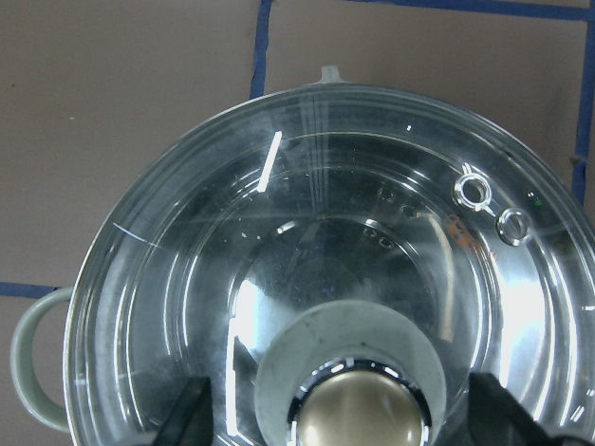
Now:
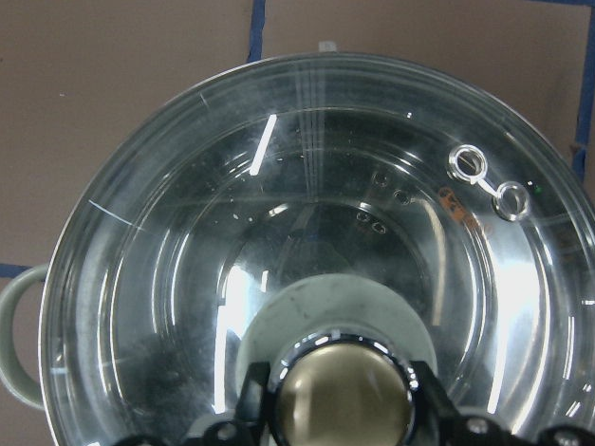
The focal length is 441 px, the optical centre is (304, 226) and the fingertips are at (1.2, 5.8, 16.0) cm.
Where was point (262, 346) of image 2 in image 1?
[279, 370]
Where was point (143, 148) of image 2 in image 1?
[160, 177]
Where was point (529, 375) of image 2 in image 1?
[535, 389]
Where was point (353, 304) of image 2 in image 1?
[366, 328]
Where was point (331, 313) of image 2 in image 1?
[345, 338]
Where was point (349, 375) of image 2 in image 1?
[364, 400]
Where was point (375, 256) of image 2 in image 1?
[382, 271]
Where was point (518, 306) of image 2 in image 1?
[523, 324]
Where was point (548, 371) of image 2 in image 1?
[552, 387]
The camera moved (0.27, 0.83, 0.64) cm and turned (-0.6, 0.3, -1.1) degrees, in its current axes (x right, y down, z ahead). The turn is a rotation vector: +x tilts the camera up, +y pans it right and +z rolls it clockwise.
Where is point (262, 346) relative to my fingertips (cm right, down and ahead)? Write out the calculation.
In image 1: (279, 370)
Lens distortion: small
Without the rotation = (279, 370) rotated by (0.6, -0.3, 1.1) degrees = (274, 364)
Shift in y = 364 − 346 = 18 px
Pixels from centre = 364 − 226 = 138 px
Depth = (focal length × move down − pixels from centre × move ahead) / shift = (441 × 0.83 − 138 × 0.64) / 18 = (366.03 − 88.32) / 18 = 277.71 / 18 = 15.4 cm
Right of the camera = (x − centre x) × depth / focal length = (262 − 304) × 15.4 / 441 = -1.5 cm
Down from the camera = (y − centre y) × depth / focal length = (346 − 226) × 15.4 / 441 = 4.2 cm
From the fingertips = (right, down, depth) − fingertips = (-1.5, 4.2, 15.4) − (1.2, 5.8, 16.0) = (-2.7, -1.6, -0.6) cm
Between the fingers? maybe
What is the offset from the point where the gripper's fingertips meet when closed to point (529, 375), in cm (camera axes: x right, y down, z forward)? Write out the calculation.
In image 1: (535, 389)
Lens distortion: small
Without the rotation = (535, 389) rotated by (0.6, -0.3, 1.1) degrees = (528, 388)
Shift in y = 388 − 375 = 13 px
Pixels from centre = 388 − 226 = 162 px
Depth = (focal length × move down − pixels from centre × move ahead) / shift = (441 × 0.83 − 162 × 0.64) / 13 = (366.03 − 103.68) / 13 = 262.35 / 13 = 20.2 cm
Right of the camera = (x − centre x) × depth / focal length = (529 − 304) × 20.2 / 441 = 10.3 cm
Down from the camera = (y − centre y) × depth / focal length = (375 − 226) × 20.2 / 441 = 6.8 cm
From the fingertips = (right, down, depth) − fingertips = (10.3, 6.8, 20.2) − (1.2, 5.8, 16.0) = (9.1, 1.0, 4.2) cm
Between the fingers? no
